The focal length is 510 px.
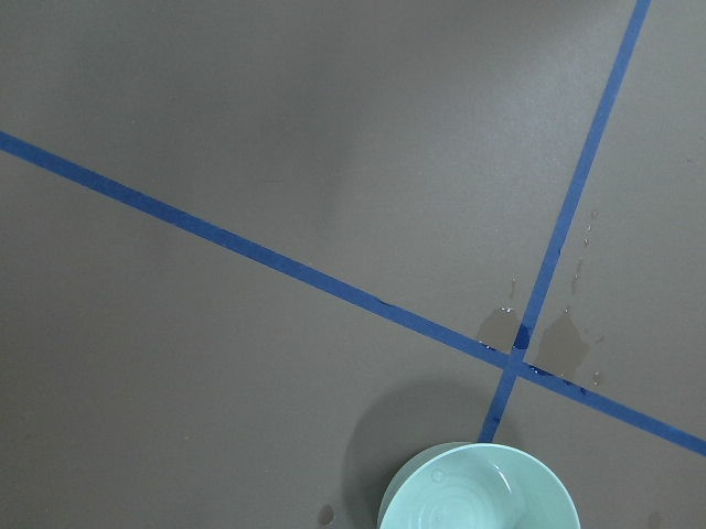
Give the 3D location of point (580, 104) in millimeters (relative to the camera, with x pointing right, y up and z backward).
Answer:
(157, 112, -353)

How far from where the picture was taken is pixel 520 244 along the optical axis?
341mm

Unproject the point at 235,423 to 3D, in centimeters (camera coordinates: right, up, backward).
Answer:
(-7.0, -9.4, -30.7)

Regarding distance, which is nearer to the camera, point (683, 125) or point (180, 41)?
point (180, 41)

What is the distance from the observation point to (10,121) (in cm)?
29.8

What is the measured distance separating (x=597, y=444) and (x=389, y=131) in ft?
0.816

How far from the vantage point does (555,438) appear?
0.336m

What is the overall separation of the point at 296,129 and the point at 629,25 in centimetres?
25.0

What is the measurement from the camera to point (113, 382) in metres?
0.298

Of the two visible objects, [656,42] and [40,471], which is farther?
[656,42]

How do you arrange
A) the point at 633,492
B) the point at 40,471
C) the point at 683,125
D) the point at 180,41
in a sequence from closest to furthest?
the point at 40,471
the point at 180,41
the point at 633,492
the point at 683,125

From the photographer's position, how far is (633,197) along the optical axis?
35.5 cm

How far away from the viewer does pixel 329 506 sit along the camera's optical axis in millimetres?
312

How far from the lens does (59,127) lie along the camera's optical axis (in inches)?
11.90

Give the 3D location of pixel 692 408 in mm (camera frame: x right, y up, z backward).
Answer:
(234, -98, -352)

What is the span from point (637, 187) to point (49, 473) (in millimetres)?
414

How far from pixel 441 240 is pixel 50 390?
0.251 meters

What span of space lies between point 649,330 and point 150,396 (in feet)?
1.074

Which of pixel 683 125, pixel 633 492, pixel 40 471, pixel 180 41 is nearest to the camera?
pixel 40 471

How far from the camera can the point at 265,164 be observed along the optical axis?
1.047ft

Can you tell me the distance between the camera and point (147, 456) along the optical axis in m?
0.299

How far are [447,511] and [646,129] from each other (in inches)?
11.54

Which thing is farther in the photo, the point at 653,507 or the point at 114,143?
the point at 653,507
